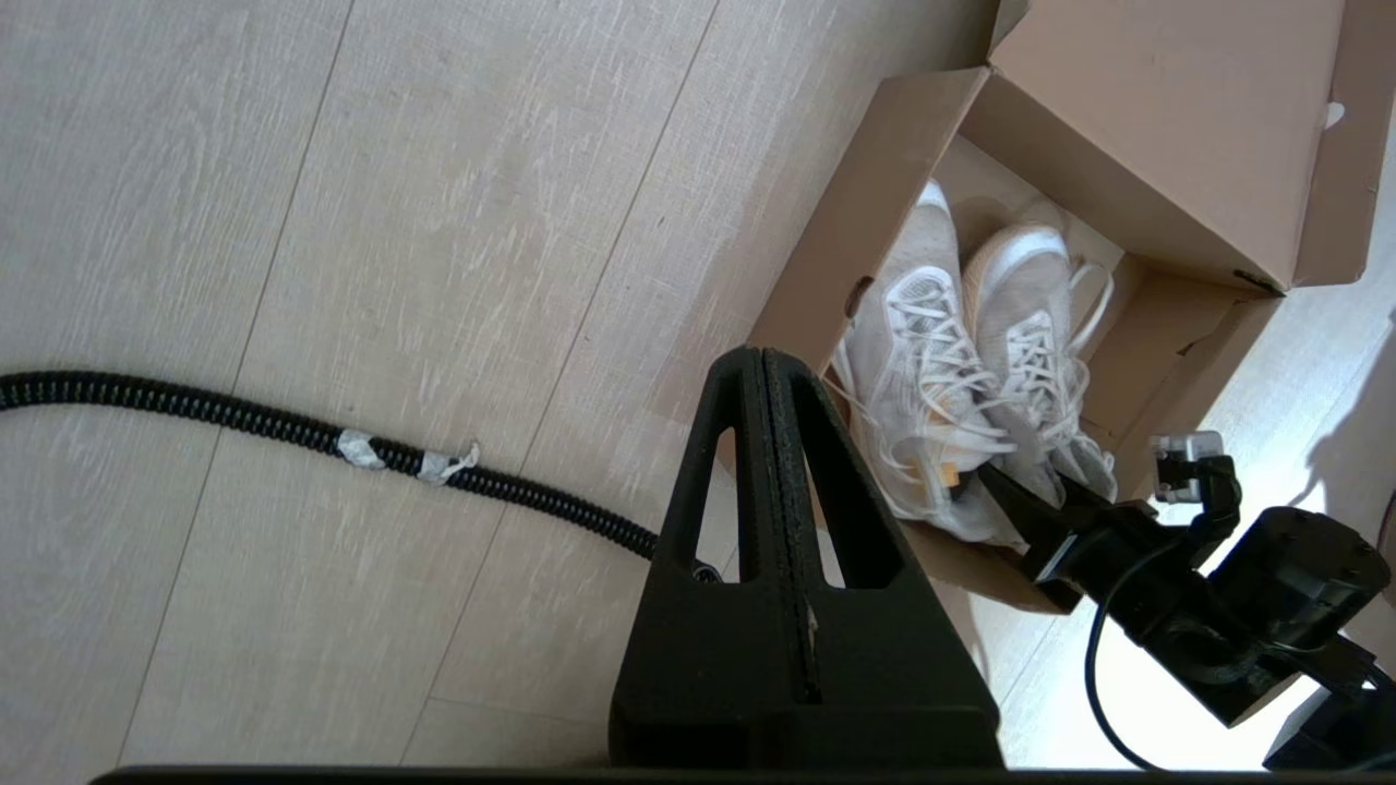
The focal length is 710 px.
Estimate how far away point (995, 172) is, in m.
0.541
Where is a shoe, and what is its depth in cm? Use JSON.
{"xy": [918, 383], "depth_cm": 51.8}
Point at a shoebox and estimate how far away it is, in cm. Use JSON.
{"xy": [1165, 127], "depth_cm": 45.2}
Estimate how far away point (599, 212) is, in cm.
50.7
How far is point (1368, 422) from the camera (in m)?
0.731
